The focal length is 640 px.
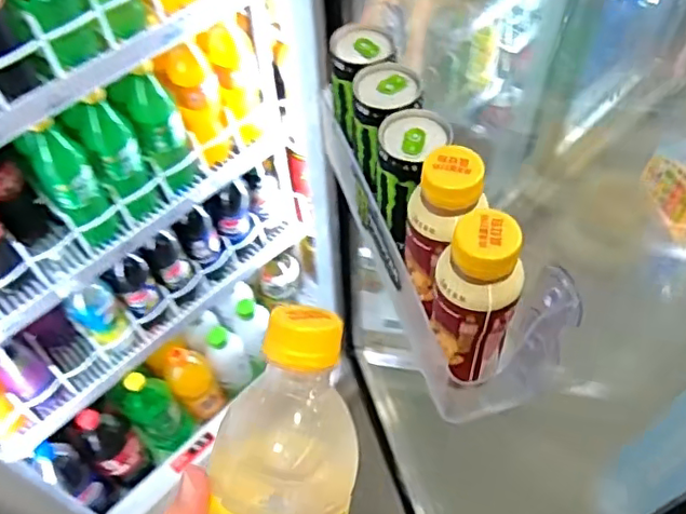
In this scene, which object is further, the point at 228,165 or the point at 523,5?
the point at 523,5

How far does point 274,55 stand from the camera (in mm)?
1055

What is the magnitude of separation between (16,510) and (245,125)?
74.3 centimetres

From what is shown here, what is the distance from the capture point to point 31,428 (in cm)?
107.2

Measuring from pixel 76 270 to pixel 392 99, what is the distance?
24.97 inches

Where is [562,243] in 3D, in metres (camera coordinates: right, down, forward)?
(0.570, -0.035, 1.653)

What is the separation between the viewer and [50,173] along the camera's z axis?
824 mm

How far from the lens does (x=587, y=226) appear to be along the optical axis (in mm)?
1598

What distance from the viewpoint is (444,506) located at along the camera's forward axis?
178.7cm

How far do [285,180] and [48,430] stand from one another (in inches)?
24.38

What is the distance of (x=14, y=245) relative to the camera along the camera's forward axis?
872 mm

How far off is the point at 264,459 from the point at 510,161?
1.49 meters

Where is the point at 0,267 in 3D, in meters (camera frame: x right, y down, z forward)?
(-0.467, 0.014, 0.868)

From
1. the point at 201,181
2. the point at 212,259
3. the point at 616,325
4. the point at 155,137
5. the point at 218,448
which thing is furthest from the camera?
the point at 616,325

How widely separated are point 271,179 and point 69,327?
0.45 metres

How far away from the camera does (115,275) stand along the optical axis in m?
1.03

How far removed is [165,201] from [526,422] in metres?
1.16

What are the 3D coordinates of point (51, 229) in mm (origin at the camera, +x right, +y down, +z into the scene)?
(-447, -42, 975)

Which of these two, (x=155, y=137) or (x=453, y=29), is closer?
(x=155, y=137)

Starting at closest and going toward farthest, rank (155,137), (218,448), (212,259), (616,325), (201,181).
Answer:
1. (218,448)
2. (155,137)
3. (201,181)
4. (212,259)
5. (616,325)

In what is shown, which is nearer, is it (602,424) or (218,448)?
(218,448)

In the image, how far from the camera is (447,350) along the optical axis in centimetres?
45.4

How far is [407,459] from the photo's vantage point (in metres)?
1.86
